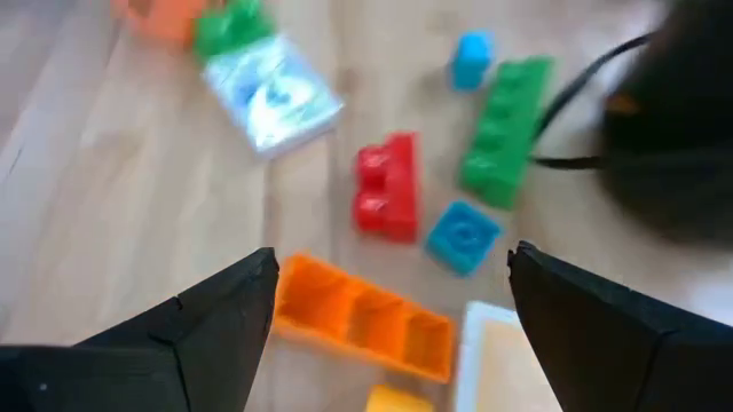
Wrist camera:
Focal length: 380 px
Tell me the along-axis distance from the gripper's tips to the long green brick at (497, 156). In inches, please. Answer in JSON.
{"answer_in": 5.4}
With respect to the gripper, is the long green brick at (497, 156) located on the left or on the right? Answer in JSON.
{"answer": "right"}
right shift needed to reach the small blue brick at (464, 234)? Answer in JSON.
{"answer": true}
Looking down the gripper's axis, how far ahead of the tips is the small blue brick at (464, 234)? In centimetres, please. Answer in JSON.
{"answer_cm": 10.3}
